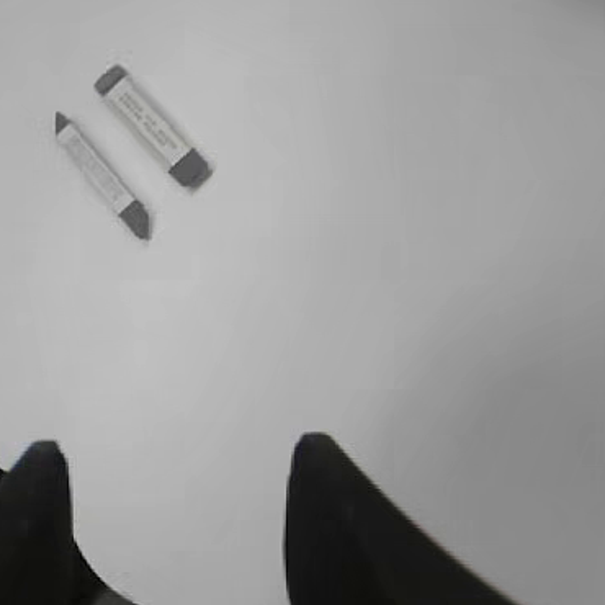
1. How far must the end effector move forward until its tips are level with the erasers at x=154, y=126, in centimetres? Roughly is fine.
25 centimetres
